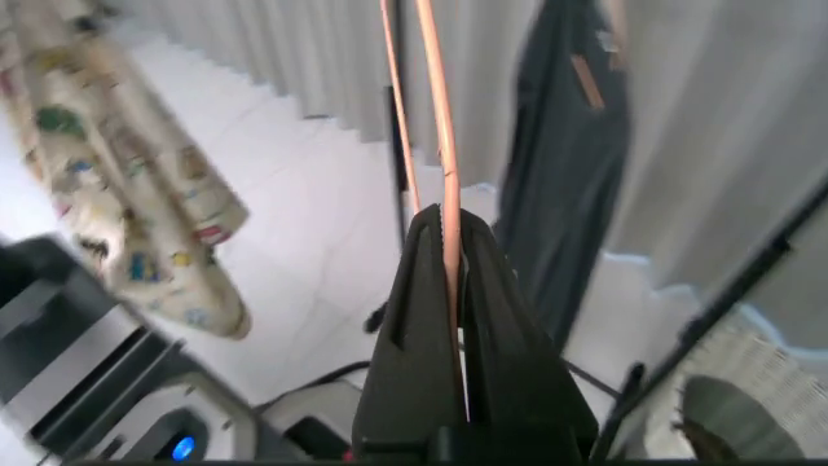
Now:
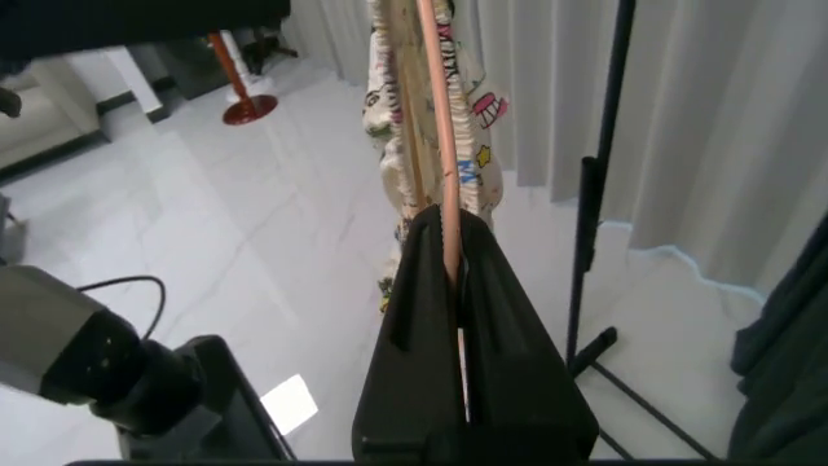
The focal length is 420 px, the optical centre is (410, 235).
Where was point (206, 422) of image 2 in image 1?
[45, 293]
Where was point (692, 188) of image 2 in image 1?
[491, 125]
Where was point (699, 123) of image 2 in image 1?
[489, 70]
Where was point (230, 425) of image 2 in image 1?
[72, 292]
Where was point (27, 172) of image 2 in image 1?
out of view
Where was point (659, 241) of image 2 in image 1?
[474, 173]
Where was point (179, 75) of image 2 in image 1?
out of view
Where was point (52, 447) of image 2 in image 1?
out of view
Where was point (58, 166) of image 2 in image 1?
out of view
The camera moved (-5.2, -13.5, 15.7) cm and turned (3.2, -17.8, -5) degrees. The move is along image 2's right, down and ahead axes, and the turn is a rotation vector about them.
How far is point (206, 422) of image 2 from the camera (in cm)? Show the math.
Same point in image 1: (45, 293)
Lens distortion: small
Without the rotation = (45, 293) rotated by (-3.2, 17.8, 5) degrees = (225, 283)
Parallax in y = 283 - 422 = -139 px
Pixels from centre = 283 - 235 = 48 px
Depth = (focal length * move down - pixels from centre * move ahead) / parallax = (420 * (-13.5) - 48 * 15.7) / (-139) = (-5670 - 753.6) / (-139) = -6423.6 / (-139) = 46.2 cm
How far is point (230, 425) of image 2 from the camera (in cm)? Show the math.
Same point in image 1: (72, 292)
Lens distortion: small
Without the rotation = (72, 292) rotated by (-3.2, 17.8, 5) degrees = (243, 285)
Parallax in y = 285 - 425 = -140 px
Pixels from centre = 285 - 235 = 50 px
Depth = (focal length * move down - pixels from centre * move ahead) / parallax = (420 * (-13.5) - 50 * 15.7) / (-140) = (-5670 - 785) / (-140) = -6455 / (-140) = 46.1 cm
